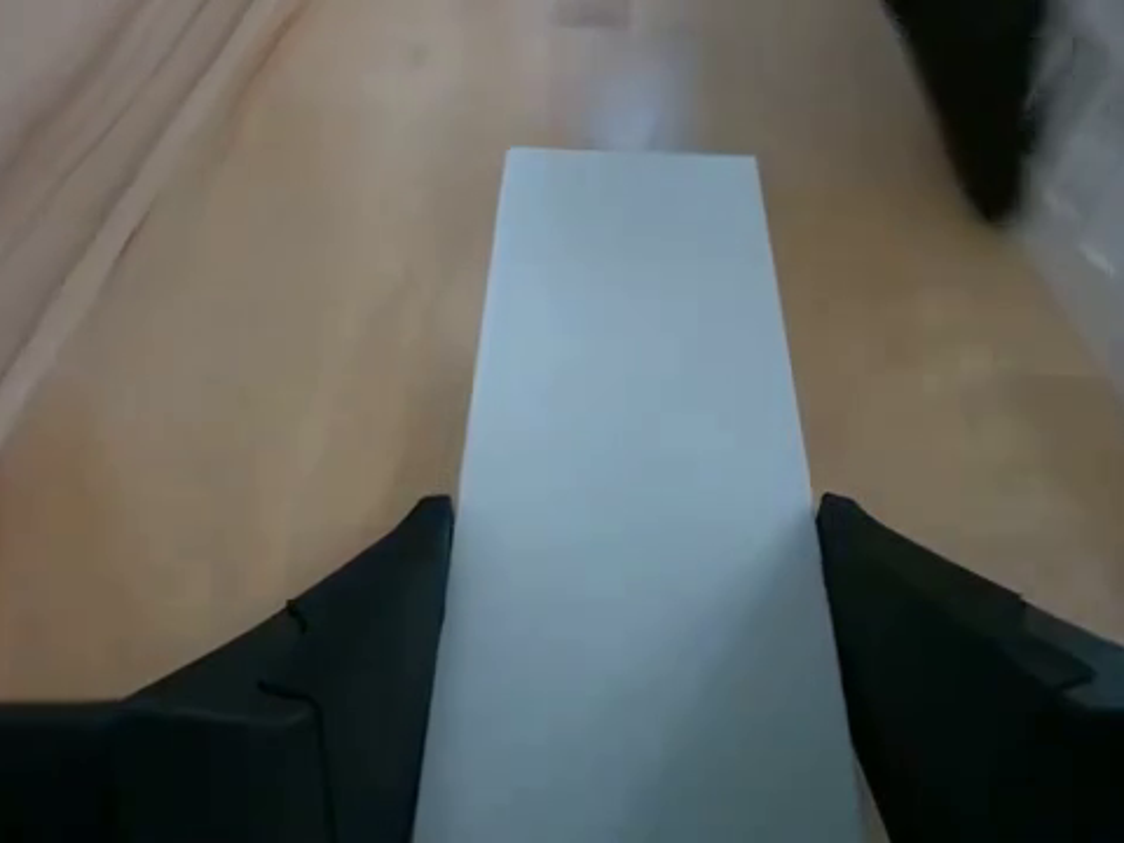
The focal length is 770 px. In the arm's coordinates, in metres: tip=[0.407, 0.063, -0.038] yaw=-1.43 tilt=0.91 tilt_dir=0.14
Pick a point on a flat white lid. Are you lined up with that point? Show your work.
Flat white lid: pixel (621, 446)
Going straight down, the gripper lands at: (658, 549)
Offset right in the image ~ -0.006 m
Offset up in the image ~ 0.011 m
Image right, in the arm's axes = (cos(yaw), sin(yaw)) = (cos(-1.43), sin(-1.43)) = (0.140, -0.990)
Image up, in the arm's axes = (-sin(yaw), cos(yaw)) = (0.990, 0.140)
Move = offset right * image right + offset up * image up = -0.006 * (0.140, -0.990) + 0.011 * (0.990, 0.140) = (0.010, 0.007) m
Goal = tip + move = (0.407, 0.063) + (0.010, 0.007) = (0.417, 0.070) m
Distance to move = sqrt(0.010**2 + 0.007**2) = 0.012 m
Lined up (within 0.02 m)? 0.012 < 0.02, so yes
